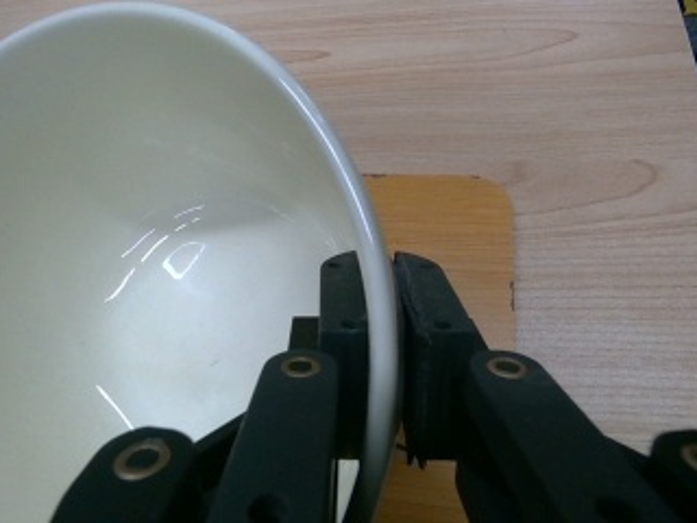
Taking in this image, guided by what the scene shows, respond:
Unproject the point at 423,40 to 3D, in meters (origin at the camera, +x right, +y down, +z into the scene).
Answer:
(0.031, -0.090, 0.193)

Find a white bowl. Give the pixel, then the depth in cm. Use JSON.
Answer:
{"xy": [96, 306], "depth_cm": 16.4}

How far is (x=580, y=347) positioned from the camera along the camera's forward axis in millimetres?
140

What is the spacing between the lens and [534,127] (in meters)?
0.171

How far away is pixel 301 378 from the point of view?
2.63 inches

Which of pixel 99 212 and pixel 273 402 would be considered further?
pixel 99 212

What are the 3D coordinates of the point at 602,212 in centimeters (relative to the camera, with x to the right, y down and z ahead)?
(8.2, -1.6, 15.5)

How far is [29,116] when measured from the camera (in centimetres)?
12.9

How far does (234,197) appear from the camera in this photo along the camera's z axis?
0.532 ft

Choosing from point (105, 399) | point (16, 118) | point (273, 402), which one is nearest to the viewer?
point (273, 402)

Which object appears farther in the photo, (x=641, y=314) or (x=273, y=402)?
(x=641, y=314)

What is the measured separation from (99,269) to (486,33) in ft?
0.573

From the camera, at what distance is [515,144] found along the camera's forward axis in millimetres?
169

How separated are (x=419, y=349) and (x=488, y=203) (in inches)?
3.82

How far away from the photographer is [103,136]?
0.472ft

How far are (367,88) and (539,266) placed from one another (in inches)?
3.76

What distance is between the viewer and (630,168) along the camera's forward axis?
160 millimetres
